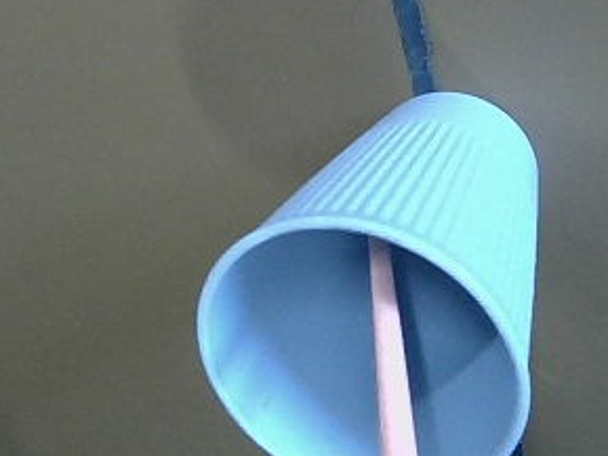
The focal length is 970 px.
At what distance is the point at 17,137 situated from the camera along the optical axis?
14.89 inches

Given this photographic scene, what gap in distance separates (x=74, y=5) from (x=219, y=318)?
0.149 meters

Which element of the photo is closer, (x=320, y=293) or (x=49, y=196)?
(x=320, y=293)

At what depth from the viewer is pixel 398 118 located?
282 millimetres

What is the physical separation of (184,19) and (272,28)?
0.032 meters

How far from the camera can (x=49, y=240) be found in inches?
15.75

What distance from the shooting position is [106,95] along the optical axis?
35.3 centimetres

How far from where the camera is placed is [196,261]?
37.7cm

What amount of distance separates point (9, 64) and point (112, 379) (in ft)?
0.480

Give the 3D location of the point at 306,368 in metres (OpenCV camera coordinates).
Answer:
(0.001, 0.039, 0.272)

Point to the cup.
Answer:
(358,303)

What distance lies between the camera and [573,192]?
30.6 cm

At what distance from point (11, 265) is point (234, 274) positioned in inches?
8.22

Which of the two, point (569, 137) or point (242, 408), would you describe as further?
point (569, 137)

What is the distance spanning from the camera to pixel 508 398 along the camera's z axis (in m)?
0.230

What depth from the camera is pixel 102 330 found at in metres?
0.416

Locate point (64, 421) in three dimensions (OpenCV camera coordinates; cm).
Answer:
(-11.0, 8.9, 45.6)

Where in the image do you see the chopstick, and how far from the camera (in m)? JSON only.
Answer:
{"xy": [392, 450], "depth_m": 0.178}
